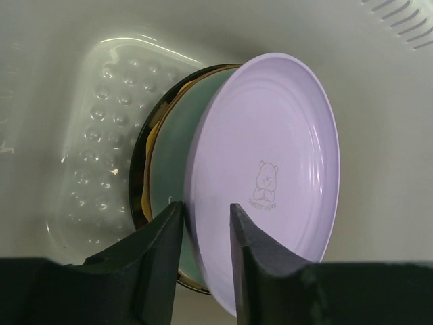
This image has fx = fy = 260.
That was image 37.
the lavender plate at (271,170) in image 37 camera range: 20.6 cm
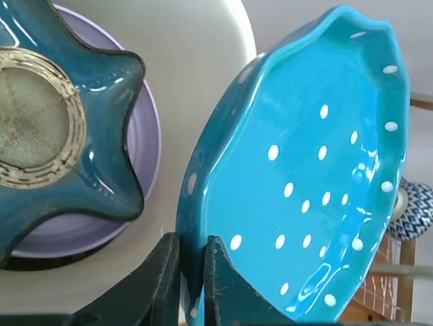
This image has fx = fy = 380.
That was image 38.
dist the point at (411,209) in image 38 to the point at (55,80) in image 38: 61.5 cm
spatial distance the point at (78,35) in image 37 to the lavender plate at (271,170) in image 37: 18.1 cm
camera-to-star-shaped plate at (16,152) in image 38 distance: 27.0 cm
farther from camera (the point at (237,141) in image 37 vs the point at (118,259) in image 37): the point at (237,141) in image 37
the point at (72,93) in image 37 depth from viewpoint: 20.8 cm
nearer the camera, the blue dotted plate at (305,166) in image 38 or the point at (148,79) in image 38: the blue dotted plate at (305,166) in image 38
